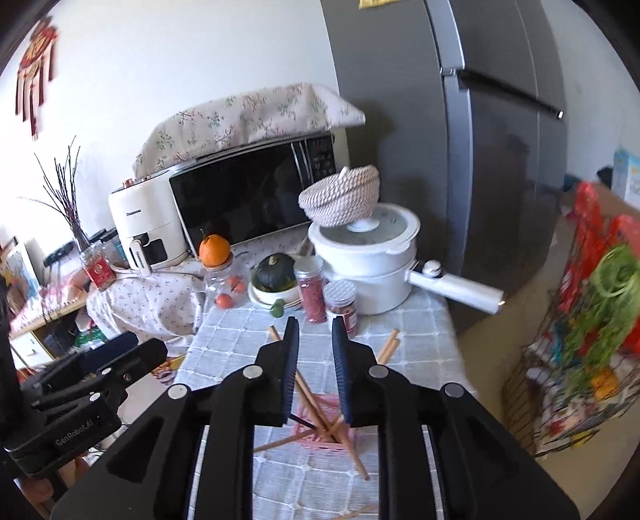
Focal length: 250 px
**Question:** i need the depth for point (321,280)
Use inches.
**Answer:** 19.4 inches

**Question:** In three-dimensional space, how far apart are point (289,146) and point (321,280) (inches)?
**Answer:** 14.3 inches

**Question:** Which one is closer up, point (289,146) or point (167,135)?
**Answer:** point (167,135)

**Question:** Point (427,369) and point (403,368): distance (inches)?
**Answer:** 1.8 inches

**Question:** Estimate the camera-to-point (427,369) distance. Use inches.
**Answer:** 15.6 inches

